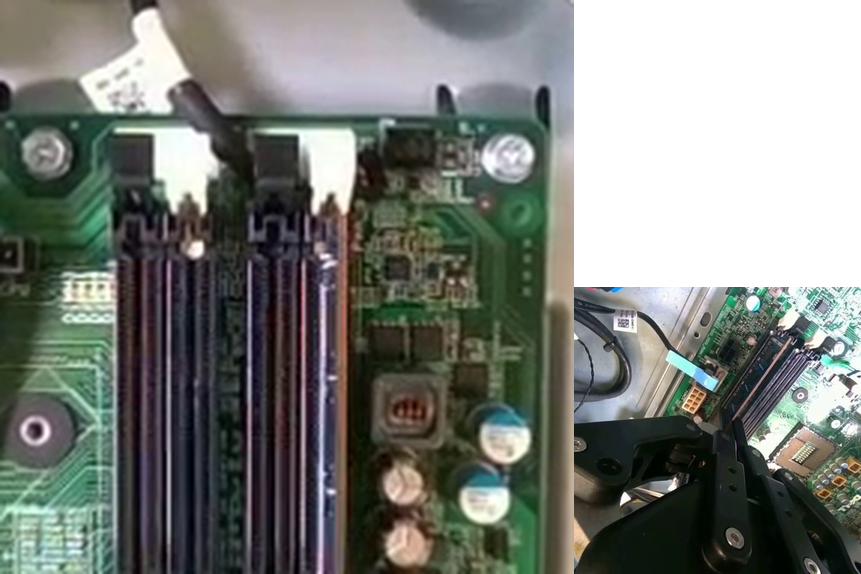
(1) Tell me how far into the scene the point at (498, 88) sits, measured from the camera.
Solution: 19.7 cm
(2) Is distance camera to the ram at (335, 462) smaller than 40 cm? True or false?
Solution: True
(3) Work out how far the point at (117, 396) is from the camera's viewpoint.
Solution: 17.8 cm
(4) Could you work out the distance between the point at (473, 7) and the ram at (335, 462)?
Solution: 7.9 cm
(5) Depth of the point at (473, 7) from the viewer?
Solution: 19.8 cm
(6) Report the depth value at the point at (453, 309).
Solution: 18.6 cm
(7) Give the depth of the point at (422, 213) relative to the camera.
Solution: 18.6 cm
